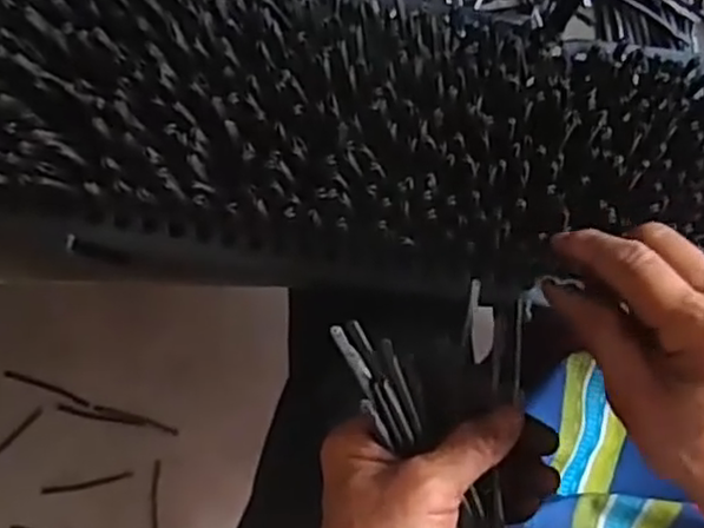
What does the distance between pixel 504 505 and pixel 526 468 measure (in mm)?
19

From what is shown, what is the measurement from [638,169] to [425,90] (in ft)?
0.350

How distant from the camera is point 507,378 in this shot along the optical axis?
13.71 inches

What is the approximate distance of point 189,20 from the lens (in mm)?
365

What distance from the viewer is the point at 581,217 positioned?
1.166ft

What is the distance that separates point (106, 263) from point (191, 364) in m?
0.561

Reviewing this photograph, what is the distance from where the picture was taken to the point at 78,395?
39.35 inches

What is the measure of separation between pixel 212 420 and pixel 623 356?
0.763 metres

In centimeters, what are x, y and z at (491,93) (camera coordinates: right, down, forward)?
(6.5, -7.9, 36.4)

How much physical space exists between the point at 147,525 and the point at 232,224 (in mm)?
709

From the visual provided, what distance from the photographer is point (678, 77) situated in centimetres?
36.9

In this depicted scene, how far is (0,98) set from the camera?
362 mm

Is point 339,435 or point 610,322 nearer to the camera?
point 610,322

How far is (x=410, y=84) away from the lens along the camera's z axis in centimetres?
36.6

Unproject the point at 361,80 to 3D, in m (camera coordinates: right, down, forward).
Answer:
(0.006, -0.085, 0.369)

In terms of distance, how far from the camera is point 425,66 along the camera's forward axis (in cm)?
36.6

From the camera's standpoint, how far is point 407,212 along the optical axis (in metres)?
0.368

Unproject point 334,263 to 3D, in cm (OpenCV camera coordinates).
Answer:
(-0.7, 0.0, 39.7)

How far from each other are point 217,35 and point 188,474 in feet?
2.400
